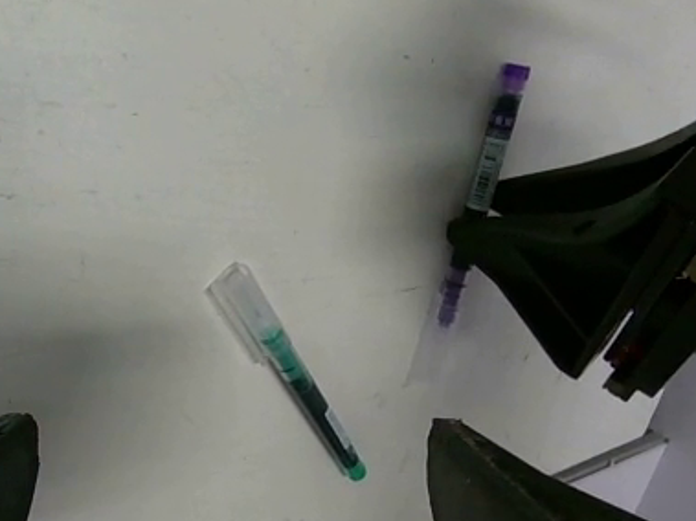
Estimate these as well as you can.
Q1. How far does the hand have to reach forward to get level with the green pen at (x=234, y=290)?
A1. 0.09 m

